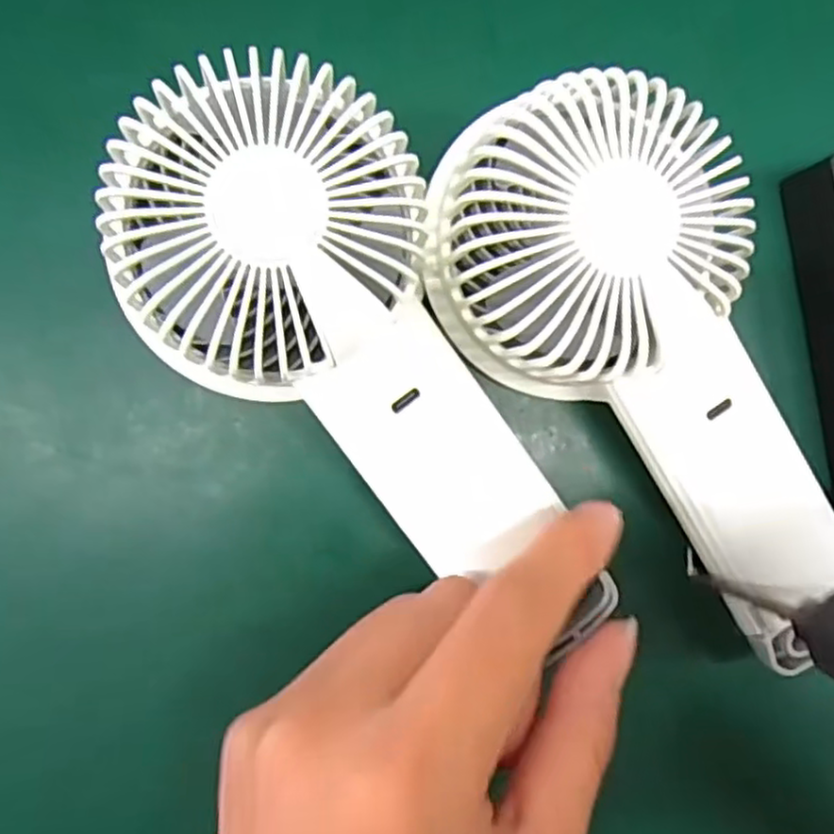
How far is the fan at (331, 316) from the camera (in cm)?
19.0
